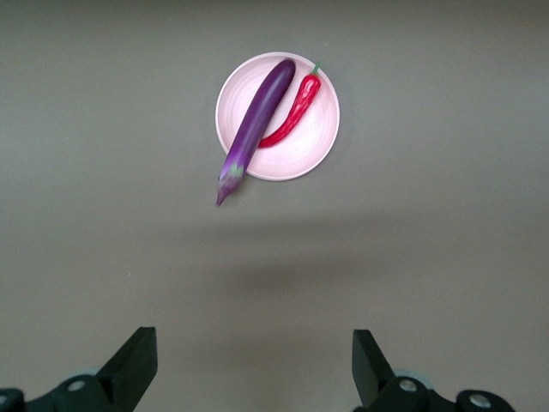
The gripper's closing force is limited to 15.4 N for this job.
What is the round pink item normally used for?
Holding or serving food.
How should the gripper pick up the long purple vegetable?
Grip it gently across its narrow width near the middle so it doesn't bruise or swing.
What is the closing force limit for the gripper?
15.4 N.
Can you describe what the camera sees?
A pink plate holding a long purple eggplant and a red chili pepper sits on a plain grayish surface. The eggplant hangs over the edge of the plate. Two dark gripper fingers show at the bottom corners, with nothing between them.
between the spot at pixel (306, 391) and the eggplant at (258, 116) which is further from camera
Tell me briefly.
It's the spot at pixel (306, 391).
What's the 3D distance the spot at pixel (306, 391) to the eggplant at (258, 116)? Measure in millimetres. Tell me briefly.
Somewhere around 503 mm.
